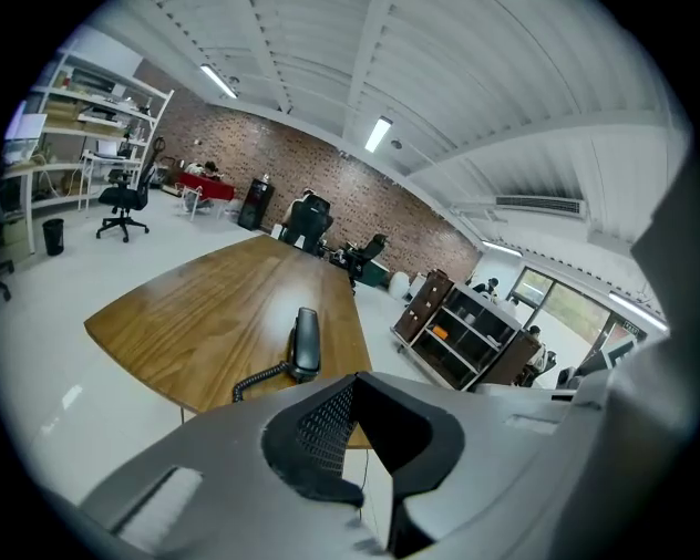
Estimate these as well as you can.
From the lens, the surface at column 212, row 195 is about 2.00 meters away.
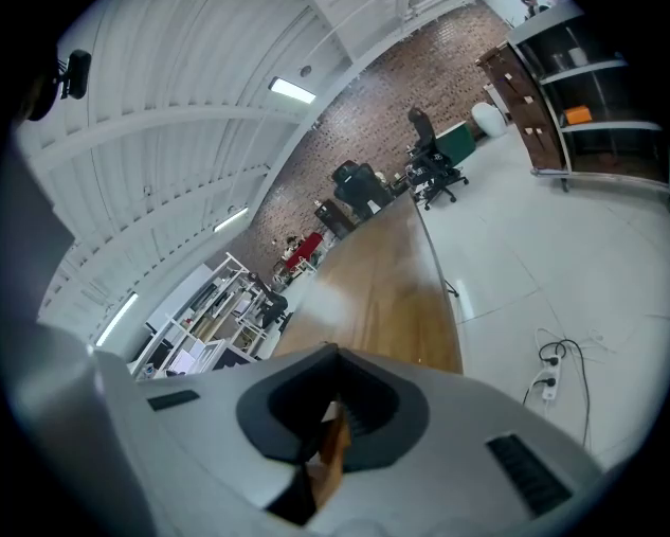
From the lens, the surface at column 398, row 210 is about 0.56 meters away.
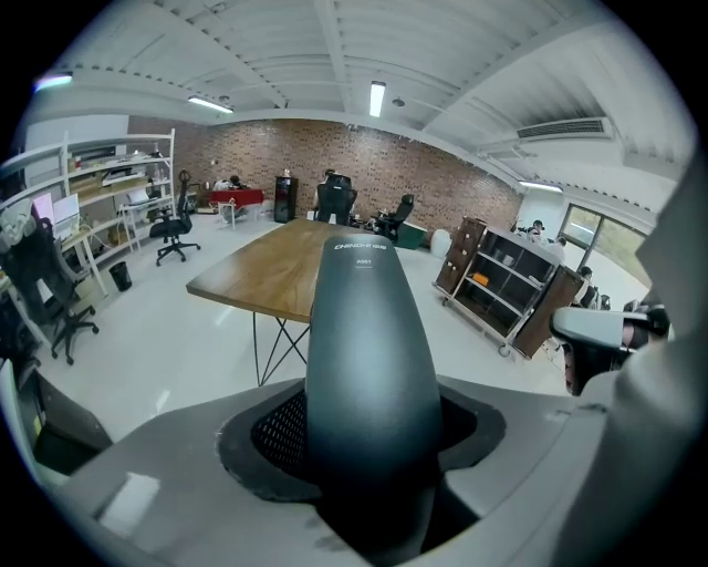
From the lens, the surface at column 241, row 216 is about 2.95 meters away.
